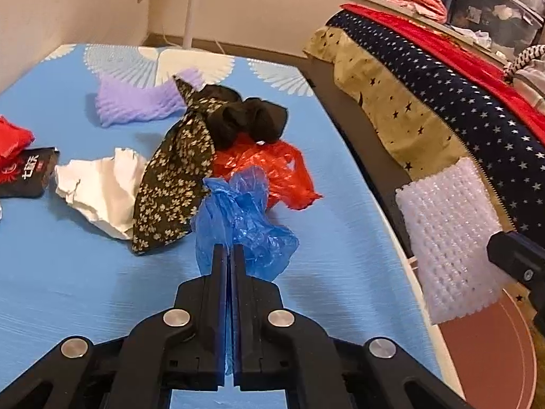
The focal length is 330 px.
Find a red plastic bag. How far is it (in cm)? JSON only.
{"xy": [283, 162], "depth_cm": 24.6}
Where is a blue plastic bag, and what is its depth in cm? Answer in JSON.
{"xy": [230, 217], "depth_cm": 14.4}
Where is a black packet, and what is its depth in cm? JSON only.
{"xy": [24, 178], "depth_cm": 25.7}
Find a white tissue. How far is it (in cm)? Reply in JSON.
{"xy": [100, 190], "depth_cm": 26.3}
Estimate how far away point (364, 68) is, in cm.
78.2
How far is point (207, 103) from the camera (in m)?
0.257
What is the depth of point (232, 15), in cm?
144.3
